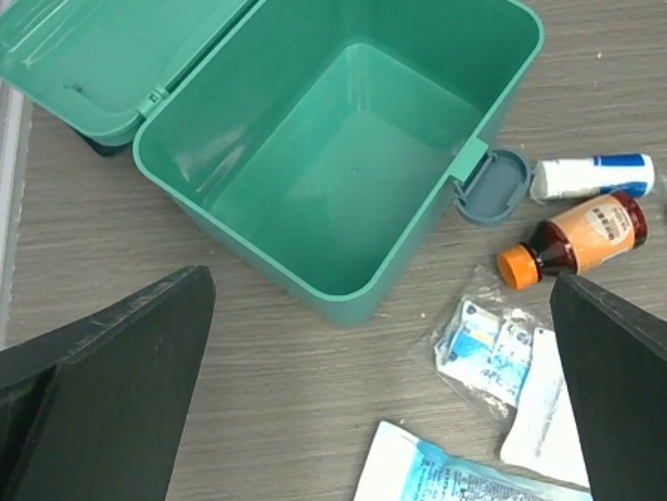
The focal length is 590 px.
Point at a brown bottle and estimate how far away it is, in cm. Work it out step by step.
Pixel: (602, 227)
Opposite edges: (501, 275), (640, 210)
Apparent size = sqrt((640 - 501)**2 + (275 - 210)**2) = 153 px
Real size ~ 10.6 cm
Depth = focal length * real size / apparent size = 590 * 10.6 / 153 = 40.9 cm
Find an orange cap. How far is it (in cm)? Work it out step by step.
Pixel: (515, 263)
Opposite edges: (511, 248), (524, 286)
Apparent size = sqrt((524 - 511)**2 + (286 - 248)**2) = 40 px
Real size ~ 2.7 cm
Depth = focal length * real size / apparent size = 590 * 2.7 / 40 = 39.8 cm
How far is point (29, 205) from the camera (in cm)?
43.4
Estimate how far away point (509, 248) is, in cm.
40.3
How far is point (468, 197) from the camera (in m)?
0.33
